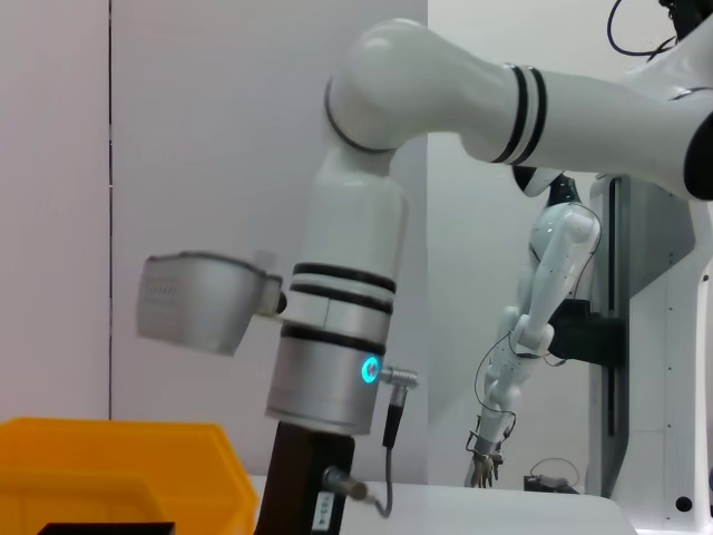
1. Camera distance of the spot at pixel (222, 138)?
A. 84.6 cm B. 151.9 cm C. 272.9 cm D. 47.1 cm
A
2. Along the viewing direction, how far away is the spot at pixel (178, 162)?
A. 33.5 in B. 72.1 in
A
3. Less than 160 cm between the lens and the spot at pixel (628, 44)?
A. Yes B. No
B
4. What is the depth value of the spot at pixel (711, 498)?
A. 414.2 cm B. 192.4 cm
B
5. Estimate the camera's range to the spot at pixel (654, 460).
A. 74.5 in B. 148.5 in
A
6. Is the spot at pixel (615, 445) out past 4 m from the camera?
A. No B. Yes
A
